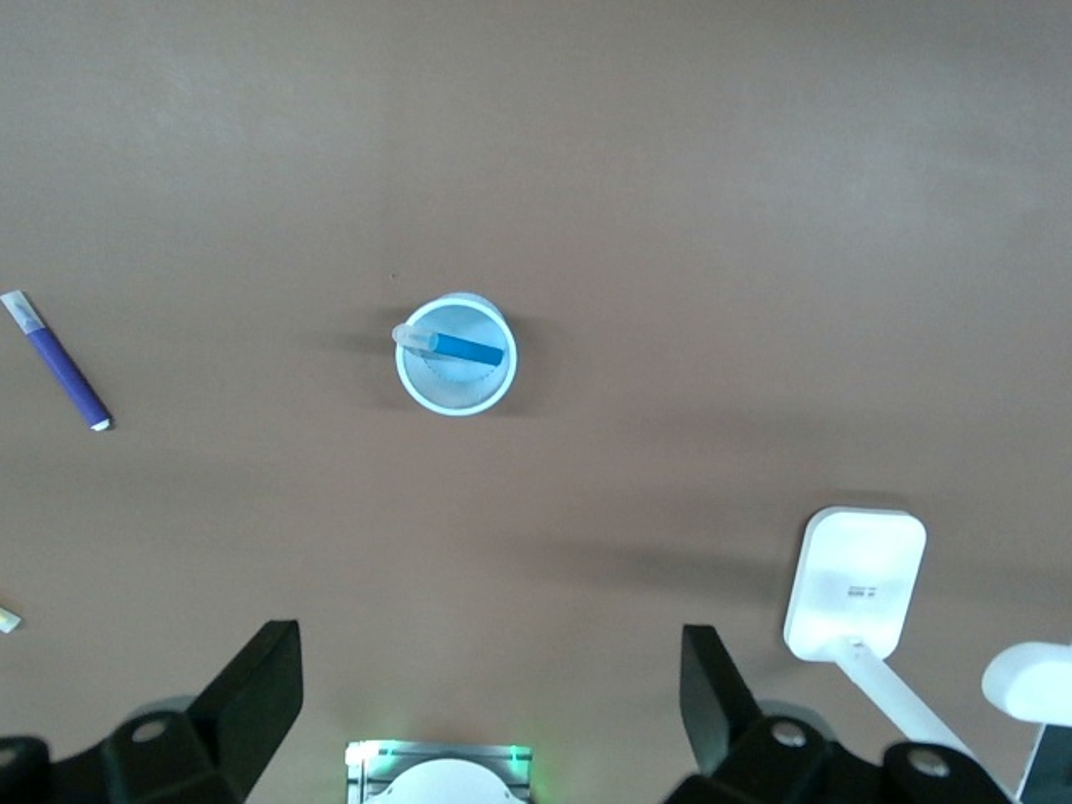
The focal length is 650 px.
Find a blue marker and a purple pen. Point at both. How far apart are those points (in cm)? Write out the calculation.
Blue marker: at (461, 350), depth ~ 52.5 cm
Purple pen: at (66, 374), depth ~ 55.8 cm
Offset across the image ~ 34.9 cm
Depth offset = 55.8 - 52.5 = 3.3 cm
Straight-line distance = sqrt(offset across the image**2 + depth offset**2) = sqrt(34.9**2 + 3.3**2) = 35.1 cm
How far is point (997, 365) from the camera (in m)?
0.616
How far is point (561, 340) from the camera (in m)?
0.586
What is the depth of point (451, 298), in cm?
48.6
